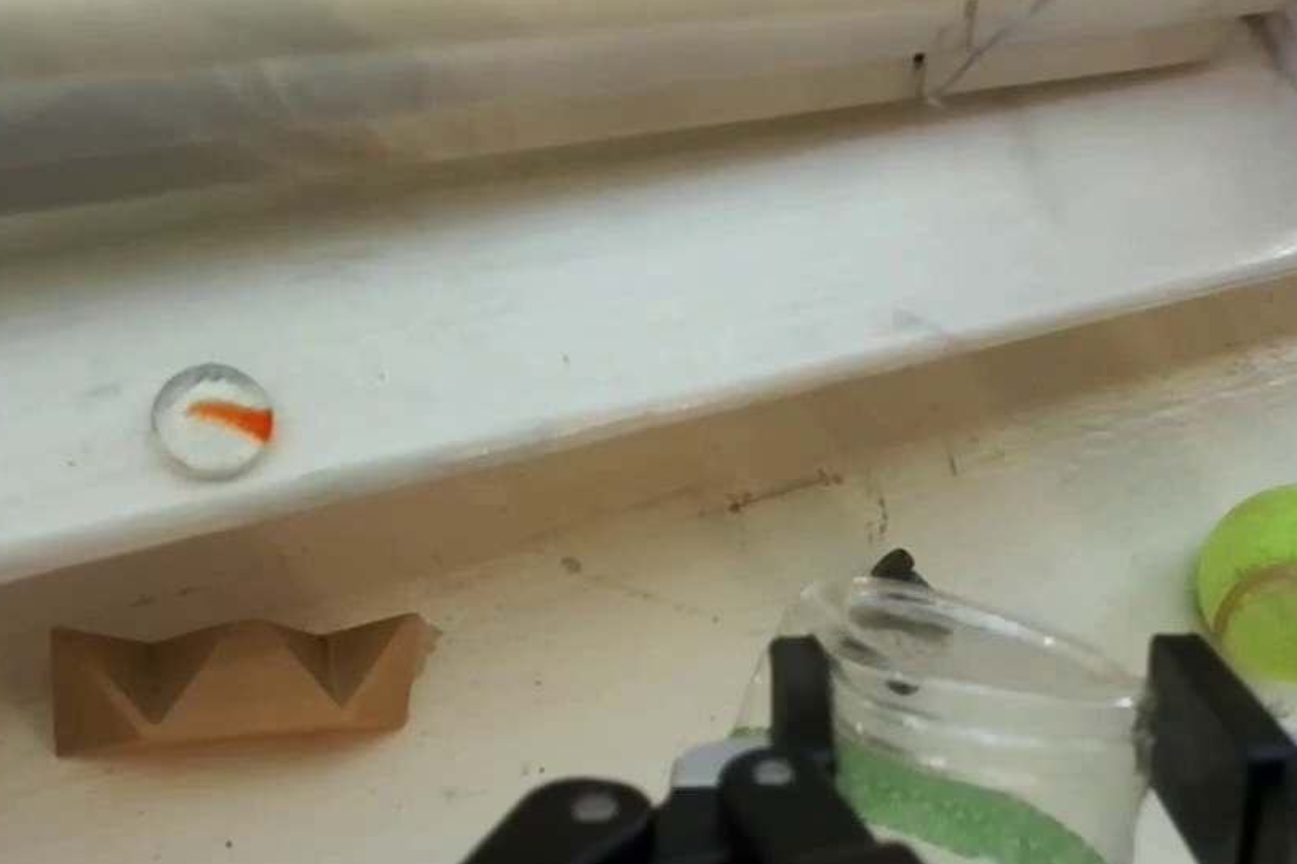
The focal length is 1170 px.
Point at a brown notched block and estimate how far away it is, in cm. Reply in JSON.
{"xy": [245, 681], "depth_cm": 22.6}
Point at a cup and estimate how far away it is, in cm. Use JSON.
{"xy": [984, 708], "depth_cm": 16.6}
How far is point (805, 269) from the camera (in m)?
0.252
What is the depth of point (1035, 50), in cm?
28.1
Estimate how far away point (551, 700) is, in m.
0.274
